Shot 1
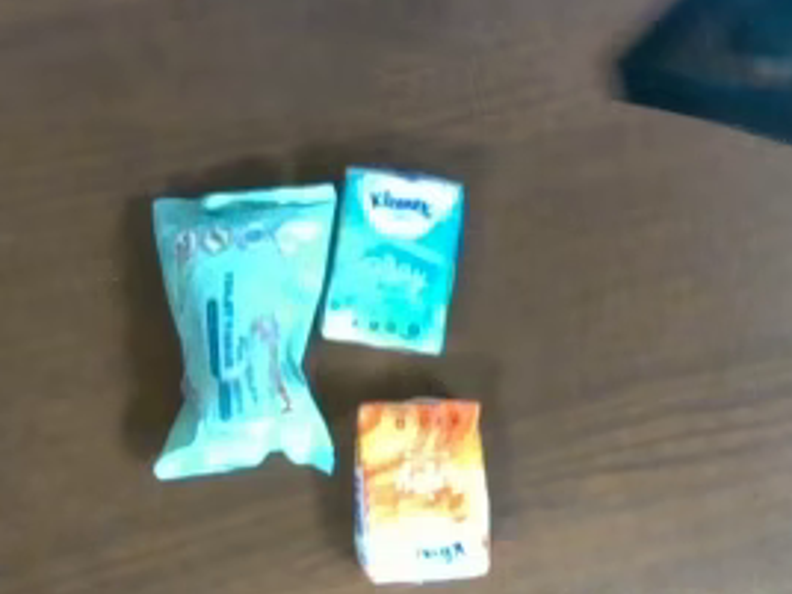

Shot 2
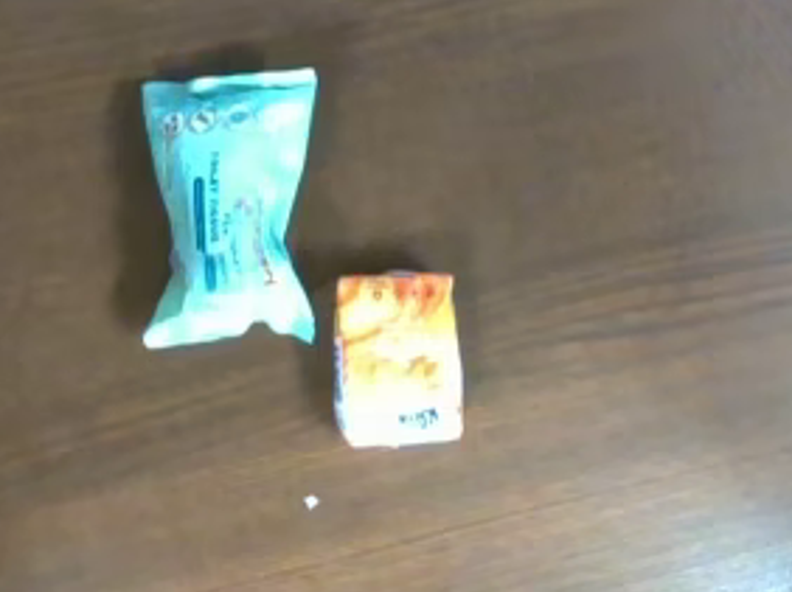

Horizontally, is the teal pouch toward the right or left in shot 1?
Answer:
left
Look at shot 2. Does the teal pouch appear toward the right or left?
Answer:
left
